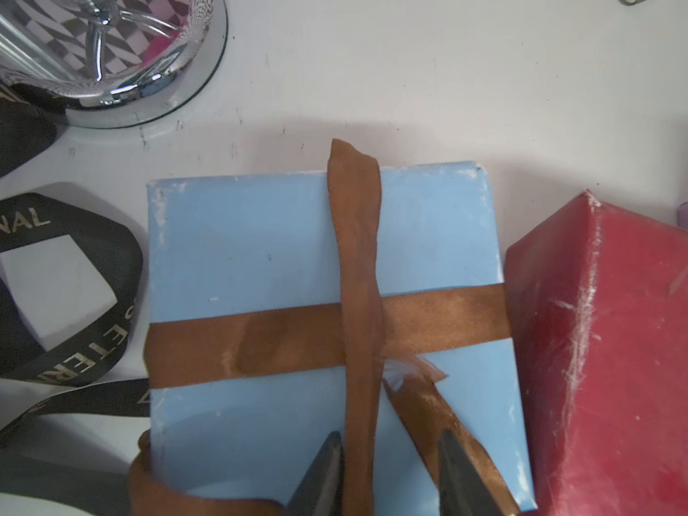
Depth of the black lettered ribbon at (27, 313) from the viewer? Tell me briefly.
I'd estimate 186 mm.
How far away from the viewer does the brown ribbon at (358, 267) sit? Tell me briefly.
113 mm, roughly.
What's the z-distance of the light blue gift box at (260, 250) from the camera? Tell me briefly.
I'd estimate 120 mm.
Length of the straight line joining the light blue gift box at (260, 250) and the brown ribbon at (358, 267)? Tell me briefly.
Approximately 41 mm.
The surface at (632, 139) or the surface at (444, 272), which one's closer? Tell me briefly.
The surface at (444, 272) is in front.
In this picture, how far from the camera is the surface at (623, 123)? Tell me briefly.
The depth is 226 mm.
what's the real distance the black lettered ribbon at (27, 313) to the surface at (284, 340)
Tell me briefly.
180 mm or so.
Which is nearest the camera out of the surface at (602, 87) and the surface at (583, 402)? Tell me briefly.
The surface at (583, 402).
